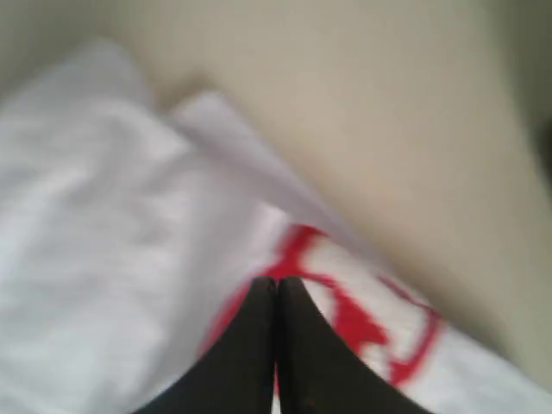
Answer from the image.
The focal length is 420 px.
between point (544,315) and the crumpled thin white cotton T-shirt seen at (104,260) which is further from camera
point (544,315)
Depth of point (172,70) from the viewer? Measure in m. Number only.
0.264
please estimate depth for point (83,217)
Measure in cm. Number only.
21.4
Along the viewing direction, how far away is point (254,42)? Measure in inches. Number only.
11.2
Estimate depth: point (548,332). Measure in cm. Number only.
25.8
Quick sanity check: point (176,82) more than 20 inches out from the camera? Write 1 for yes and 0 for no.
0
